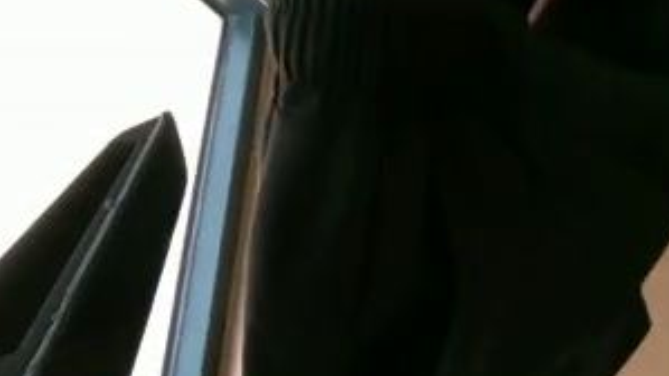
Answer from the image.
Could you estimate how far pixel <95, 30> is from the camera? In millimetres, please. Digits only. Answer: 1455
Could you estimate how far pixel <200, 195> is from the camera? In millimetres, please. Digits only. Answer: 1636
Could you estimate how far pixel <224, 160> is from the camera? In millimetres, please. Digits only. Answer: 1678
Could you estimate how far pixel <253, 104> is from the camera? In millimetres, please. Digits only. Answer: 1738
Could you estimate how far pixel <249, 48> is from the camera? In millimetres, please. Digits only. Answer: 1772
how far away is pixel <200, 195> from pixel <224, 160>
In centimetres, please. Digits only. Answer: 10.2
